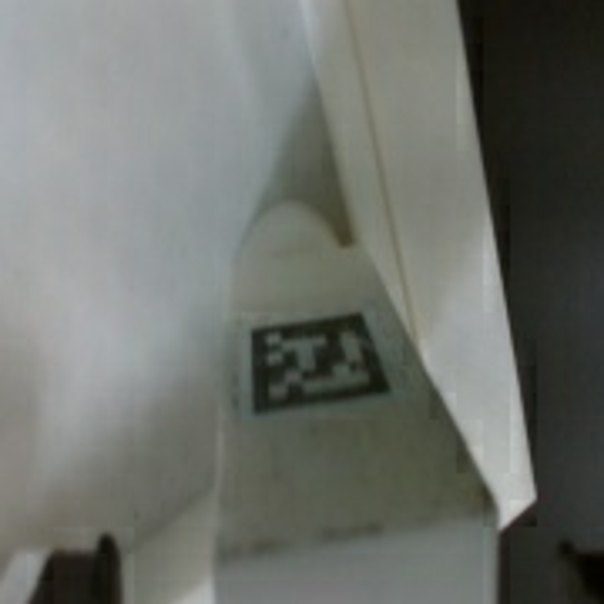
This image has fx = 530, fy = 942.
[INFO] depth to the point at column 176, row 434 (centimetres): 14.9
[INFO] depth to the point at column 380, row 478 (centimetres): 6.4
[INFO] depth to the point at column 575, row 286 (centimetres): 15.6
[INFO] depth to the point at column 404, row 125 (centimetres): 11.4
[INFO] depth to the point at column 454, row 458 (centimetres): 6.5
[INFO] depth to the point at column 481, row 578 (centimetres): 6.0
